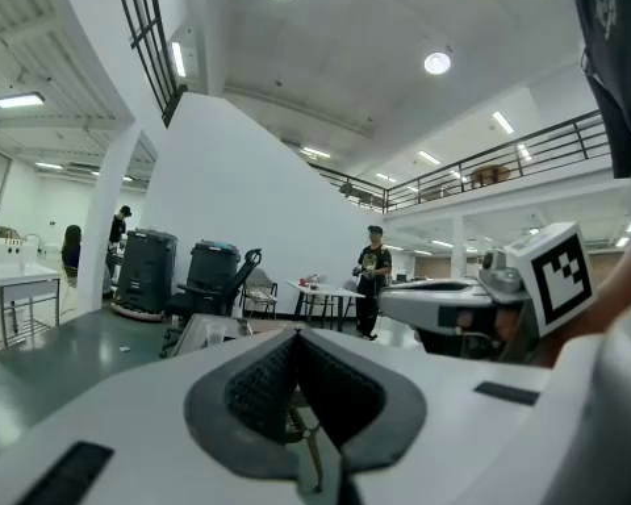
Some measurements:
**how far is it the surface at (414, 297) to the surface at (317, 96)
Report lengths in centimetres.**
687.3

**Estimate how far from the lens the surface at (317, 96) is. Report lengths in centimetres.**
508.8

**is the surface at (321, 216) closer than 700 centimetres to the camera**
yes

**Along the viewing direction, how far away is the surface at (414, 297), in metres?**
0.179

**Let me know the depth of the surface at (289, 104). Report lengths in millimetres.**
5360

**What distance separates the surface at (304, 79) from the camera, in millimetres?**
4456

